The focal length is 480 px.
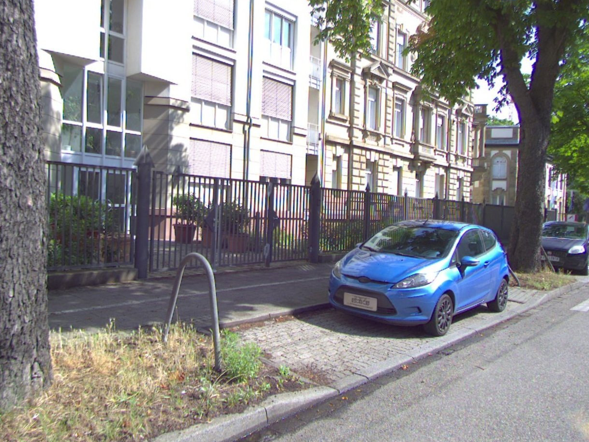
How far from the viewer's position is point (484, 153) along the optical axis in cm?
3801

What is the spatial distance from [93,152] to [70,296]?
440 inches

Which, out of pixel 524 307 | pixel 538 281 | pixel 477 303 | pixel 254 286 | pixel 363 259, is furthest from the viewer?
pixel 538 281

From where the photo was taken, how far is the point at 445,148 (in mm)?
33859

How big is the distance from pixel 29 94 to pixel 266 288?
5972 mm

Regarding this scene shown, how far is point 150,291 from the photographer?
291 inches

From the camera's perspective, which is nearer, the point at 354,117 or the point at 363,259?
the point at 363,259

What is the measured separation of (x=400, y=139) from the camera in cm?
2906

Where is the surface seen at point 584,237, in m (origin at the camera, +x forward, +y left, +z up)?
(15.26, -8.28, -0.45)

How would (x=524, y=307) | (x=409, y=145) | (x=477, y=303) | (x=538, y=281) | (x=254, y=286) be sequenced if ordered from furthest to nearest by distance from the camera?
(x=409, y=145)
(x=538, y=281)
(x=524, y=307)
(x=254, y=286)
(x=477, y=303)

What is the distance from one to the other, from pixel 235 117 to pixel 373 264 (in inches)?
502

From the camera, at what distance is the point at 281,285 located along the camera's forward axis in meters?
8.78

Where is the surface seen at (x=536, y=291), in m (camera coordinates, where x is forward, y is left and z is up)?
(10.58, -4.85, -1.37)

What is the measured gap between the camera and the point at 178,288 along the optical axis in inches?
307

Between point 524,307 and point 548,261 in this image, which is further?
point 548,261

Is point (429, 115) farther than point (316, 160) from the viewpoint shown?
Yes

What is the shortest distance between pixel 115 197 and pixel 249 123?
11.5 m

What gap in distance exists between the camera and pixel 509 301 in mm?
9308

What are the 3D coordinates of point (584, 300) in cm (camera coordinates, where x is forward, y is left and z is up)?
(1019, -552, -148)

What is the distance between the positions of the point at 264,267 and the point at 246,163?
8.60 metres

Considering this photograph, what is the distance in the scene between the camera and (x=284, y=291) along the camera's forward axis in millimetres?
8209

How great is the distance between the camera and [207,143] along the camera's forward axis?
17427 millimetres

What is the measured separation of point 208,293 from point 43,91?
4911 mm
